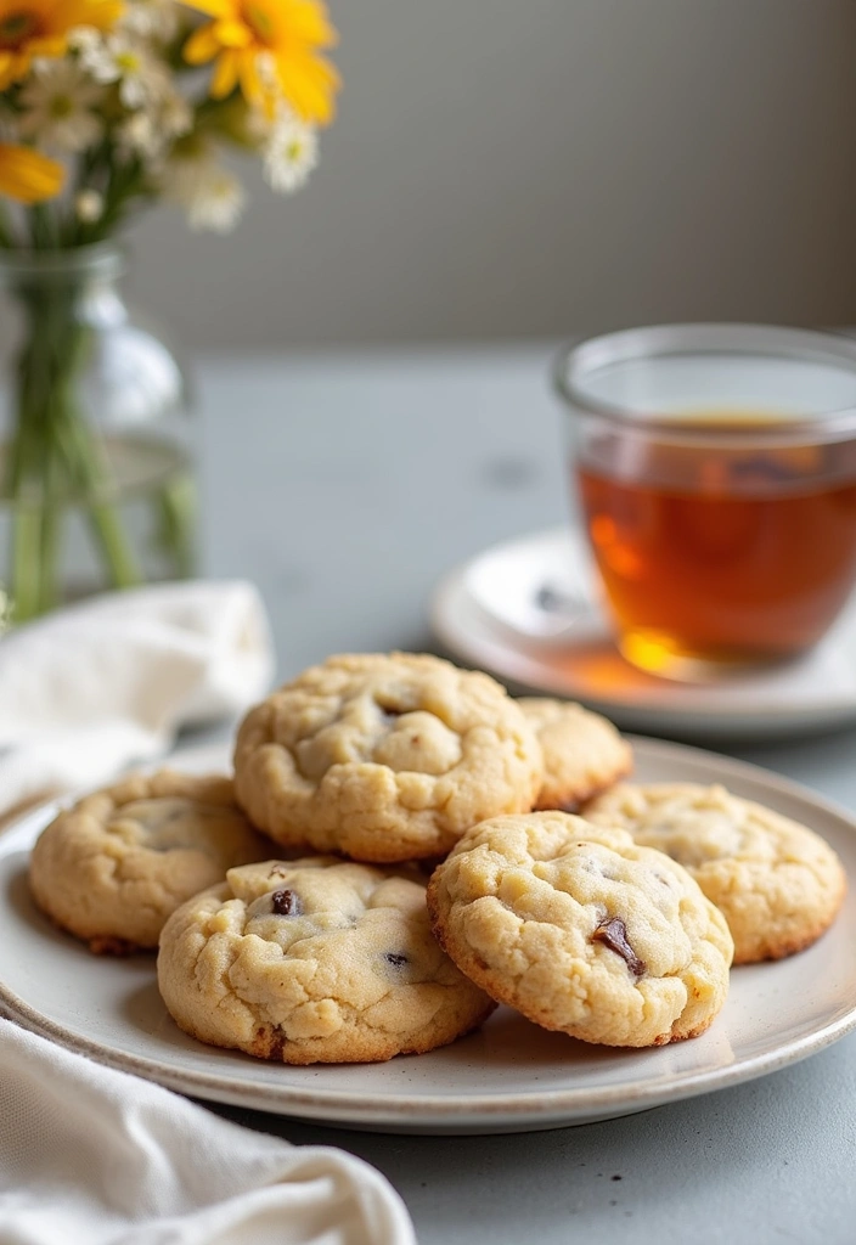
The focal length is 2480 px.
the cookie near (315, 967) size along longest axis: 7.3 centimeters.
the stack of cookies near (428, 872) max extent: 18.7 centimeters.
